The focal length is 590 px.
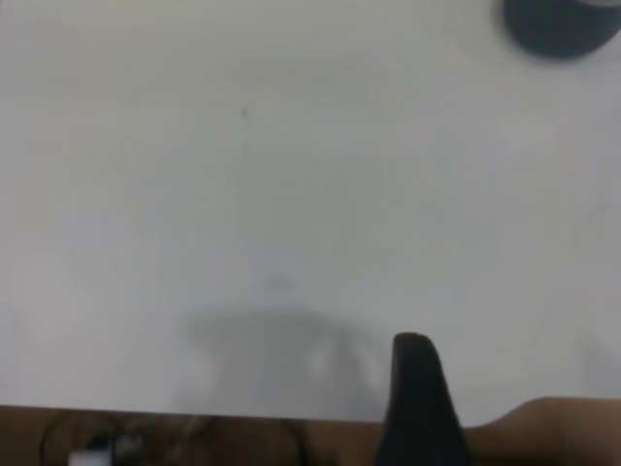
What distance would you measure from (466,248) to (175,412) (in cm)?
25.5

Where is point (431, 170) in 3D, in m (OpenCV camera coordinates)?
(0.092, -0.056, 0.478)

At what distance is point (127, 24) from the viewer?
49.8 centimetres

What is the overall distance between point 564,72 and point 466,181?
0.124 meters

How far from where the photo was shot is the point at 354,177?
0.477 m

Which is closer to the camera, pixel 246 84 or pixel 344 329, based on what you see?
pixel 344 329

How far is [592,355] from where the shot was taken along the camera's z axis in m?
0.456

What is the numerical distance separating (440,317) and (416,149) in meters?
0.136

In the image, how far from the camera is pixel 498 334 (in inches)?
18.02

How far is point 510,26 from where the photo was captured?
0.496 m

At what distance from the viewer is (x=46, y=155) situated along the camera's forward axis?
1.571ft

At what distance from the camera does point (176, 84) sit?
48.9 cm

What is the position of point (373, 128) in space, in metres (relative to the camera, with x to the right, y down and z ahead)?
(0.046, -0.091, 0.484)

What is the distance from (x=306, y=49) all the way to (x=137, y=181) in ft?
0.574

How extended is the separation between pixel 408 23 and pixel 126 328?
1.102 feet

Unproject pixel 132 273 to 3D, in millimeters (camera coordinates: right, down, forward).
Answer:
(-143, 26, 464)

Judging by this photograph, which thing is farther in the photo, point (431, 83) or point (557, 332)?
point (431, 83)

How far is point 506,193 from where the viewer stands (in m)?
0.475

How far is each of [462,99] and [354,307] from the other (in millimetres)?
192

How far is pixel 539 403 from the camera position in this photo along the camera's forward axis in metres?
0.451
